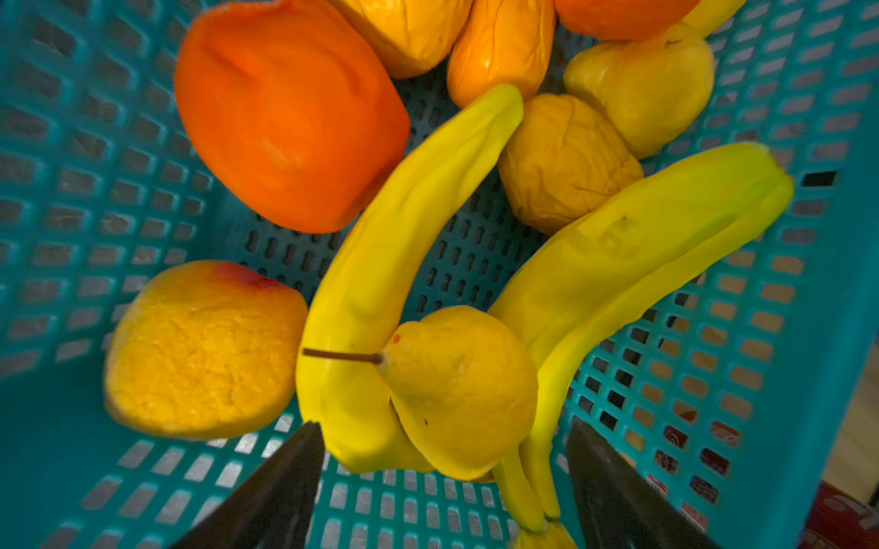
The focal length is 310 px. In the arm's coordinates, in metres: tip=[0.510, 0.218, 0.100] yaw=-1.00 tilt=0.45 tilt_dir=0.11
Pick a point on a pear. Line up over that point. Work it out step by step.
Pear: pixel (461, 389)
Going straight down, the gripper lands at: (438, 436)
Gap right in the image ~ 0.007 m
Gap up in the image ~ 0.015 m
Image right, in the arm's axes = (cos(yaw), sin(yaw)) = (cos(-1.00), sin(-1.00)) = (0.540, -0.841)
Image up, in the arm's axes = (-sin(yaw), cos(yaw)) = (0.841, 0.540)
Move = gap right * image right + gap up * image up = 0.007 * (0.540, -0.841) + 0.015 * (0.841, 0.540) = (0.016, 0.002) m
New position = tip + move = (0.510, 0.218) + (0.016, 0.002) = (0.526, 0.220) m
Distance to move = sqrt(0.016**2 + 0.002**2) = 0.016 m
Already lined up (within 0.02 m)? 0.016 < 0.02, so yes
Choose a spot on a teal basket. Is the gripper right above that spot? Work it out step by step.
Teal basket: pixel (119, 199)
Going straight down, the gripper lands at: (438, 436)
Gap right in the image ~ -0.102 m
Gap up in the image ~ 0.071 m
Image right, in the arm's axes = (cos(yaw), sin(yaw)) = (cos(-1.00), sin(-1.00)) = (0.540, -0.841)
Image up, in the arm's axes = (-sin(yaw), cos(yaw)) = (0.841, 0.540)
Move = gap right * image right + gap up * image up = -0.102 * (0.540, -0.841) + 0.071 * (0.841, 0.540) = (0.005, 0.124) m
New position = tip + move = (0.510, 0.218) + (0.005, 0.124) = (0.515, 0.342) m
Distance to move = sqrt(0.005**2 + 0.124**2) = 0.124 m
Lined up (within 0.02 m)? 0.124 >= 0.02, so no
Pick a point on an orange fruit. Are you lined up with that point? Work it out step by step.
Orange fruit: pixel (290, 113)
Going straight down, the gripper lands at: (438, 436)
Gap right in the image ~ -0.042 m
Gap up in the image ~ 0.092 m
Image right, in the arm's axes = (cos(yaw), sin(yaw)) = (cos(-1.00), sin(-1.00)) = (0.540, -0.841)
Image up, in the arm's axes = (-sin(yaw), cos(yaw)) = (0.841, 0.540)
Move = gap right * image right + gap up * image up = -0.042 * (0.540, -0.841) + 0.092 * (0.841, 0.540) = (0.055, 0.085) m
New position = tip + move = (0.510, 0.218) + (0.055, 0.085) = (0.565, 0.303) m
Distance to move = sqrt(0.055**2 + 0.085**2) = 0.101 m
Lined up (within 0.02 m)? 0.101 >= 0.02, so no
